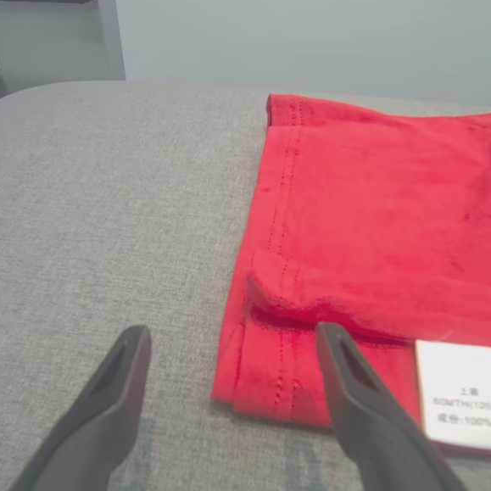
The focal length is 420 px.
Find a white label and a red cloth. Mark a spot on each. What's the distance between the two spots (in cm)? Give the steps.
White label: at (468, 398), depth ≈ 12.2 cm
Red cloth: at (404, 243), depth ≈ 17.9 cm
Gap across the image ≈ 5.5 cm
Depth gap = 17.9 − 12.2 = 5.7 cm
Total distance = √(gap across the image² + depth gap²) = √(5.5² + 5.7²) = 7.9 cm
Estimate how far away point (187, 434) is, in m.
0.13
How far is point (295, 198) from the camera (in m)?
0.20
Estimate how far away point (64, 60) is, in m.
1.72
